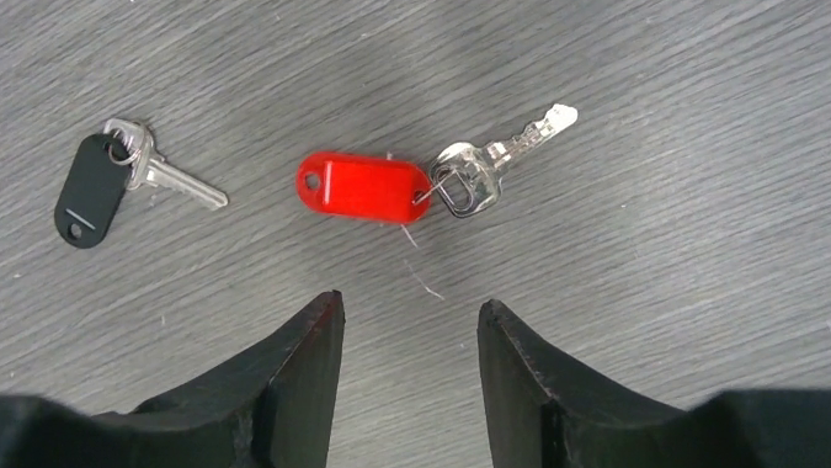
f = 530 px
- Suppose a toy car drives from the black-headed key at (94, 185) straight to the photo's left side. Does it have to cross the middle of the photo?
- No.
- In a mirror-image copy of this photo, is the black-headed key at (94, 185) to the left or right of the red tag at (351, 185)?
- Right.
